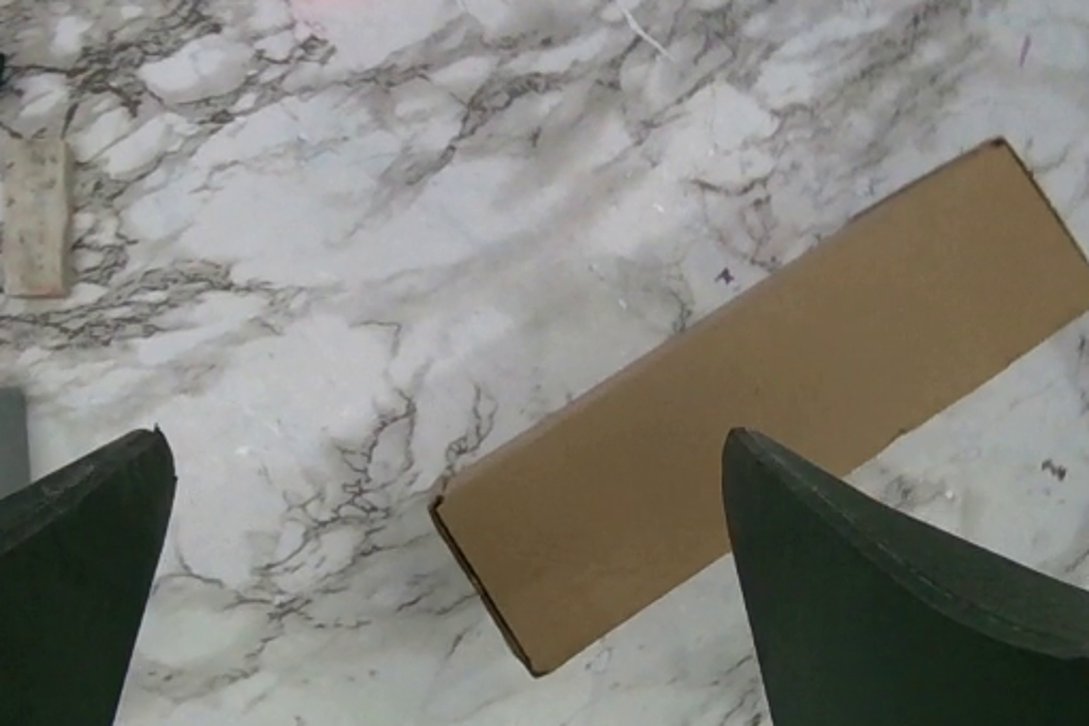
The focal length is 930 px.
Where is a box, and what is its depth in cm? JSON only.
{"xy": [878, 327], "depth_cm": 23.6}
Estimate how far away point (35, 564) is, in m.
0.103
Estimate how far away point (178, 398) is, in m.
0.320
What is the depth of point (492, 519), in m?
0.229
